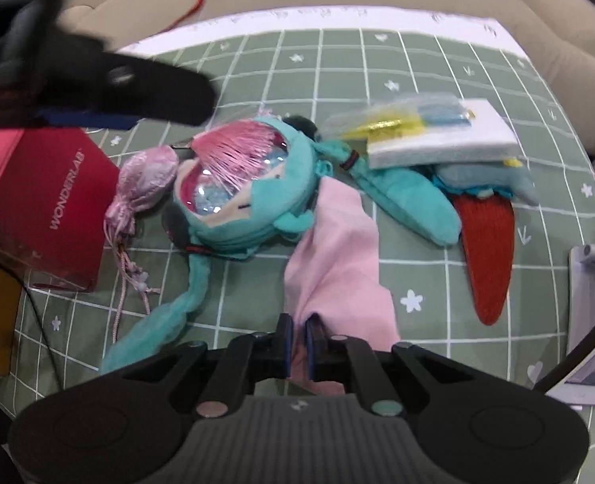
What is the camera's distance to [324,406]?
6.1 cm

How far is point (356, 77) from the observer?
0.24 meters

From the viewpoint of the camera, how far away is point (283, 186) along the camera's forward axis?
167mm

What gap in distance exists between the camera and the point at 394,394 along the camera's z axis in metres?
0.07

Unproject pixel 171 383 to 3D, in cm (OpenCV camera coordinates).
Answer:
(-3.4, 3.7, 6.8)

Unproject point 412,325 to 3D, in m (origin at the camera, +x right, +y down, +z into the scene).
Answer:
(0.066, 0.048, 0.159)

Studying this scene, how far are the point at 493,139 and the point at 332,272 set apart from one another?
126mm

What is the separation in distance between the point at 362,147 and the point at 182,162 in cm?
12.5

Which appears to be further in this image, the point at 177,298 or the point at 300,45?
the point at 300,45

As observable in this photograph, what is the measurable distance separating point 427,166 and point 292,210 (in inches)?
3.63

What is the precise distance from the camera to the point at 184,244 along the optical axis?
0.569 ft

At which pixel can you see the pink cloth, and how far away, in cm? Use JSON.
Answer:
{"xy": [337, 259], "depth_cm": 15.7}

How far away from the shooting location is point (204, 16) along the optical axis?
15.30 inches

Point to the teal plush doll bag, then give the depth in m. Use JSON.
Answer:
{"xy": [245, 195], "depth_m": 0.173}

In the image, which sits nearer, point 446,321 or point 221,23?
point 446,321

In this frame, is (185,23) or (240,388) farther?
(185,23)

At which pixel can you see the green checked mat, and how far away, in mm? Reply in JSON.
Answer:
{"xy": [385, 60], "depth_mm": 252}

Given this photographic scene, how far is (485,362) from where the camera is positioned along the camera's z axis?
14.3cm

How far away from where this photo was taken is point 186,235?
173mm

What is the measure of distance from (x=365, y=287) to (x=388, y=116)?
105mm
